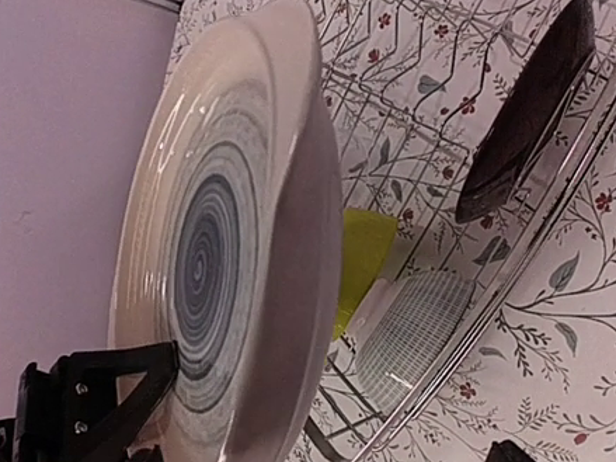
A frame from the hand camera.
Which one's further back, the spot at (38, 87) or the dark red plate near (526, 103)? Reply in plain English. In this photo, of the spot at (38, 87) and the dark red plate near (526, 103), the more distant one is the spot at (38, 87).
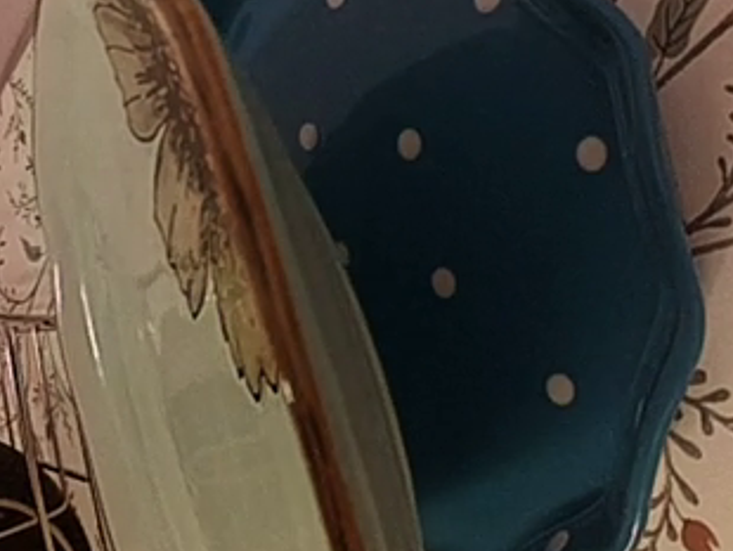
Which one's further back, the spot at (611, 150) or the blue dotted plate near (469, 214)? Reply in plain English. In this photo, of the spot at (611, 150) and the blue dotted plate near (469, 214), the more distant one is the blue dotted plate near (469, 214).
